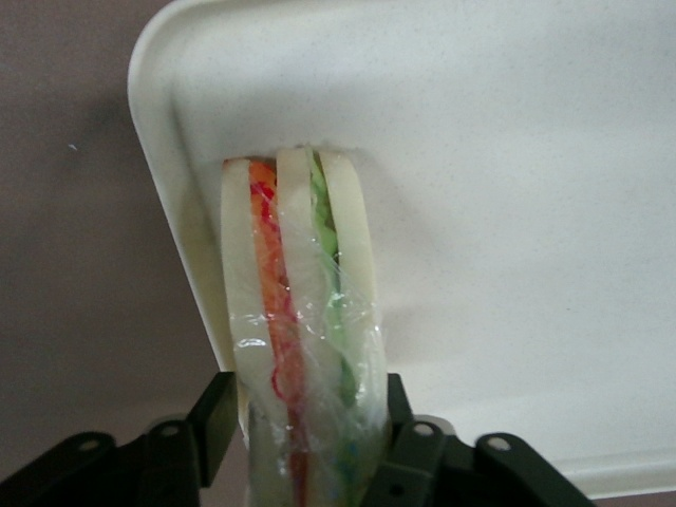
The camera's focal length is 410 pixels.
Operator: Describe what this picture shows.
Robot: A black gripper holds a sandwich in clear plastic wrap over a pale tray on a brownish surface.
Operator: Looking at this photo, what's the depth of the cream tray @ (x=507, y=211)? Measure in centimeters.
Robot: 17.0 cm
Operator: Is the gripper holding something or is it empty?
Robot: The gripper is holding something between its two jaws.
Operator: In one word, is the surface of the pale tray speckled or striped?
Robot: Speckled
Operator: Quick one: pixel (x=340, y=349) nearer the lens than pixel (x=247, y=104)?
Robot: Yes
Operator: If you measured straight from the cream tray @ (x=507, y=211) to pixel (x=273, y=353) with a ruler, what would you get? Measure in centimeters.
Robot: 11.2 cm
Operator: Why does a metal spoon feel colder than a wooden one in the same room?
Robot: Metal conducts heat away from your hand faster than wood does.
